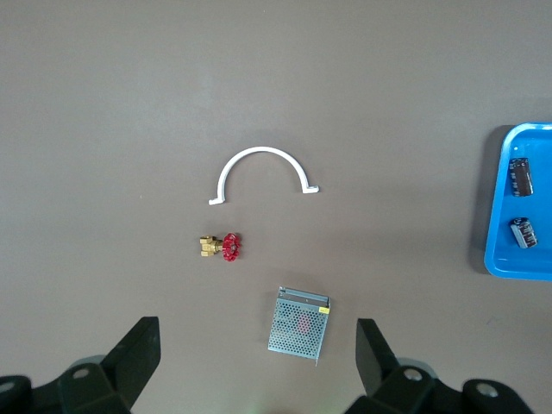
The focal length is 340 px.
For the TCP to aim directly at the white half-round clamp at column 307, row 189, the required in-plane correction is 2.4 in right and 2.5 in up.
The white half-round clamp at column 307, row 189 lies at roughly 23.1 in from the camera.
